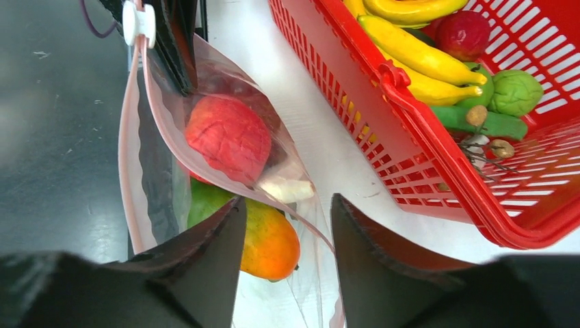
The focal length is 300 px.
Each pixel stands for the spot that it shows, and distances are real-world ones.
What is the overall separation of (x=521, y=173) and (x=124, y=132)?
0.357 meters

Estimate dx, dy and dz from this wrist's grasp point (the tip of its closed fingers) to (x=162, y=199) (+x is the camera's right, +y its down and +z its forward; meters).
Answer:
(-0.064, -0.001, 0.001)

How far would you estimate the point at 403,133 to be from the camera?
0.268 m

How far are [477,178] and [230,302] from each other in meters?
0.174

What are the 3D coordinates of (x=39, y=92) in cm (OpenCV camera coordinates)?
(-42.2, -12.4, 49.1)

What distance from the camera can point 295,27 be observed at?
39.0 centimetres

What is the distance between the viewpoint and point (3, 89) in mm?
494

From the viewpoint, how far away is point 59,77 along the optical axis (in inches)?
19.56

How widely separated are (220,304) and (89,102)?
0.520m

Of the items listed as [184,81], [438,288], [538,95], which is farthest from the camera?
[538,95]

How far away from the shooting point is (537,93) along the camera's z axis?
0.399m

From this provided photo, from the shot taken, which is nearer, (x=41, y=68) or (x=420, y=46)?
(x=420, y=46)

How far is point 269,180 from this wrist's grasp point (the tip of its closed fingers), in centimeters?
4.6

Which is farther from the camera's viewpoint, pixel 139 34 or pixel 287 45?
pixel 287 45

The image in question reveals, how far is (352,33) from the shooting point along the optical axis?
230mm

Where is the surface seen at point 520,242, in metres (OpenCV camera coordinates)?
(0.148, 0.049, 0.188)

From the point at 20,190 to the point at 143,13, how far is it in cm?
49.9

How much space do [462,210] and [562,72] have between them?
0.997 ft

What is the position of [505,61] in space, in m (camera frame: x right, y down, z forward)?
(0.326, -0.159, 0.443)

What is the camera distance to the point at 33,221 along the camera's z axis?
1.455 feet

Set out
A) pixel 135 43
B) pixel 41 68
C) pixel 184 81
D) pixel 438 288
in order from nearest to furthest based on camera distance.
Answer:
pixel 438 288 → pixel 135 43 → pixel 184 81 → pixel 41 68

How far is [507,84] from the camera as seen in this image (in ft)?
1.322

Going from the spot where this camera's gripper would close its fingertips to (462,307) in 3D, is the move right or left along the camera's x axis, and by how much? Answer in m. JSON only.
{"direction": "right", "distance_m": 0.026}

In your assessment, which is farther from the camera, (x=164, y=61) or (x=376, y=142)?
(x=376, y=142)

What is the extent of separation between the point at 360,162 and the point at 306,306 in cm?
22.1

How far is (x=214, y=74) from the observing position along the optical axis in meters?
0.204

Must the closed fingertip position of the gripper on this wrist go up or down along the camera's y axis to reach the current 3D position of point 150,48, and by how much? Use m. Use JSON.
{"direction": "up", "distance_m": 0.073}
